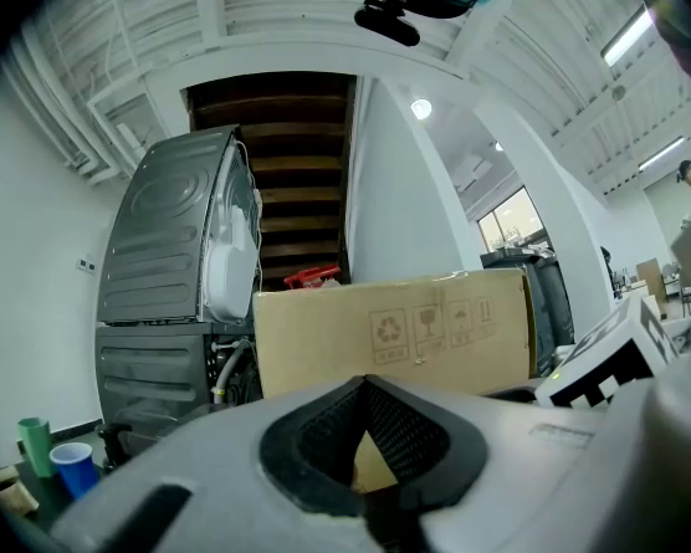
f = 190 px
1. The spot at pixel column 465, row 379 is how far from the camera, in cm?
23.6 centimetres
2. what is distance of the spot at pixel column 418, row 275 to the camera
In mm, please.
837 millimetres
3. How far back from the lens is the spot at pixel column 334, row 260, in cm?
215.5 centimetres
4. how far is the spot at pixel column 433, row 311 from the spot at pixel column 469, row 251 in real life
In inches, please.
18.3 inches
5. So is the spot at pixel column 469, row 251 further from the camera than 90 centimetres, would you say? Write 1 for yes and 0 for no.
0
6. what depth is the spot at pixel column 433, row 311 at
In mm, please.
247 millimetres
